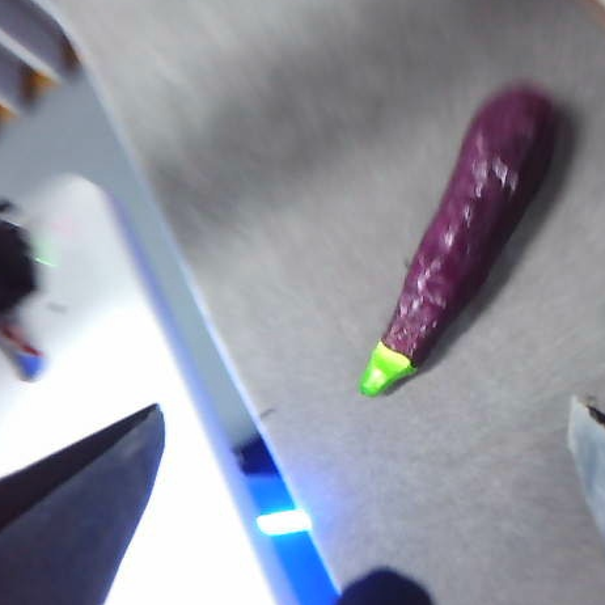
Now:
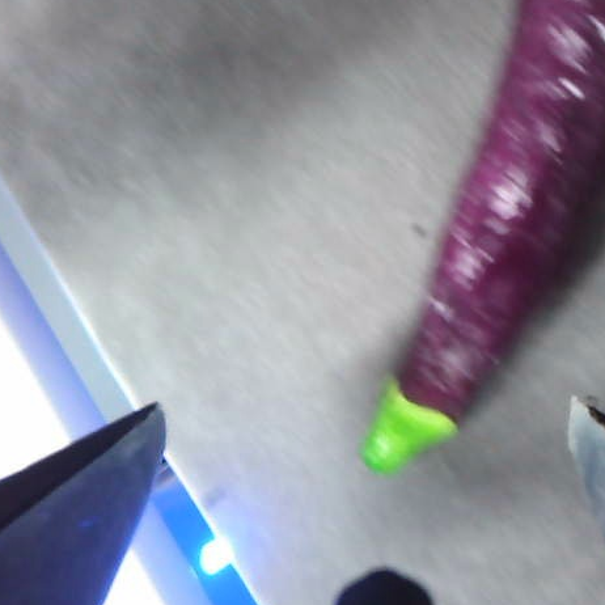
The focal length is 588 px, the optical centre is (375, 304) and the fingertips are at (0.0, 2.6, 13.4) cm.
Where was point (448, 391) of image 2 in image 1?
[411, 344]
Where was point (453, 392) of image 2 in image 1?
[414, 345]
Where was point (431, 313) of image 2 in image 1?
[405, 300]
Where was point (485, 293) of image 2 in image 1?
[434, 290]
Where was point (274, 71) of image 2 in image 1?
[321, 146]
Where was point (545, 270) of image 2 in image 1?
[467, 281]
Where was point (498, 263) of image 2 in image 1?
[442, 274]
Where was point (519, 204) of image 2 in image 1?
[452, 244]
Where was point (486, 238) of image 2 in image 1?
[436, 261]
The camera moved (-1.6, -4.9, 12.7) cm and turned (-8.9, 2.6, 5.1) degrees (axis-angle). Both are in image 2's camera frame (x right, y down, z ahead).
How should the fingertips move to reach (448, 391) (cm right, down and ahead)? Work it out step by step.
In image 1: (411, 344)
Lens distortion: small
With the camera's turn undone = (411, 344) rotated by (8.9, -2.6, -5.1) degrees = (384, 250)
Disparity in y = 250 − 391 = -141 px
Pixels from centre = 250 − 304 = -54 px
Depth = (focal length × move down − pixels from centre × move ahead) / disparity = (588 × (-4.9) − (-54) × 12.7) / (-141) = (-2881.2 − (-685.8)) / (-141) = -2195.4 / (-141) = 15.6 cm
Right of the camera = (x − centre x) × depth / focal length = (448 − 375) × 15.6 / 588 = 1.9 cm
Down from the camera = (y − centre y) × depth / focal length = (391 − 304) × 15.6 / 588 = 2.3 cm
From the fingertips = (right, down, depth) − fingertips = (1.9, 2.3, 15.6) − (0.0, 2.6, 13.4) = (1.9, -0.3, 2.2) cm
Between the fingers? no
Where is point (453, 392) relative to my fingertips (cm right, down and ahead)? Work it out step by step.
In image 1: (414, 345)
Lens distortion: small
With the camera's turn undone = (414, 345) rotated by (8.9, -2.6, -5.1) degrees = (387, 251)
Disparity in y = 251 − 392 = -141 px
Pixels from centre = 251 − 304 = -53 px
Depth = (focal length × move down − pixels from centre × move ahead) / disparity = (588 × (-4.9) − (-53) × 12.7) / (-141) = (-2881.2 − (-673.1)) / (-141) = -2208.1 / (-141) = 15.7 cm
Right of the camera = (x − centre x) × depth / focal length = (453 − 375) × 15.7 / 588 = 2.1 cm
Down from the camera = (y − centre y) × depth / focal length = (392 − 304) × 15.7 / 588 = 2.3 cm
From the fingertips = (right, down, depth) − fingertips = (2.1, 2.3, 15.7) − (0.0, 2.6, 13.4) = (2.1, -0.3, 2.3) cm
Between the fingers? no
